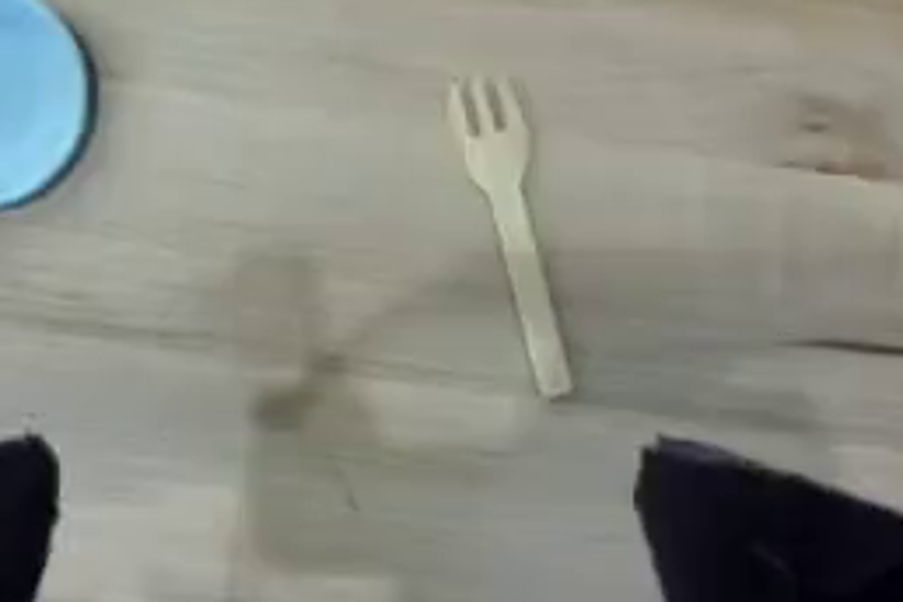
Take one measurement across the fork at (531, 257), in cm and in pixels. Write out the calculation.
Actual size ~ 10.7 cm
Endpoints: (473, 80), (569, 369)
Size in pixels = sqrt((569 - 473)**2 + (369 - 80)**2) = 305 px
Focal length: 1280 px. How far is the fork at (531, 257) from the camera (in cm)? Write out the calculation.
Distance from the camera = focal length * actual size / size in pixels = 1280 * 10.7 / 305 = 44.9 cm
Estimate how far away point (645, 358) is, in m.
0.45
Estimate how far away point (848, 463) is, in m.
0.45
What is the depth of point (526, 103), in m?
0.45
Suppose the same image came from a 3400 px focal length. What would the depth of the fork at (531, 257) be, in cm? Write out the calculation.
Distance from the camera = focal length * actual size / size in pixels = 3400 * 10.7 / 305 = 119.3 cm
